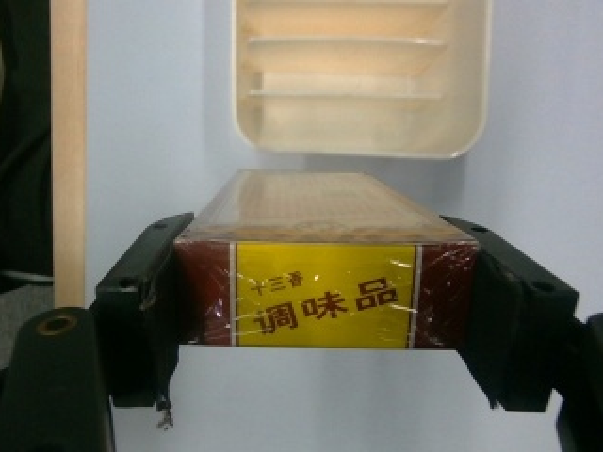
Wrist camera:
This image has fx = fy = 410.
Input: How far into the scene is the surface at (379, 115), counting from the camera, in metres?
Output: I'd say 0.317 metres.
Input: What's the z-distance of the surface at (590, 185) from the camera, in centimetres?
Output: The camera is 34.3 centimetres from the surface at (590, 185).
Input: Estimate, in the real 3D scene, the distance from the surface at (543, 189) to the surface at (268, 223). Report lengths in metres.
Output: I'd say 0.322 metres.
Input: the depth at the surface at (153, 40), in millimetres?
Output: 298 millimetres or so.
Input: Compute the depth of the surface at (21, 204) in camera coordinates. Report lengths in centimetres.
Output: Close to 35.1 centimetres.
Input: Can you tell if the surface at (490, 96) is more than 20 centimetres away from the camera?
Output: Yes.
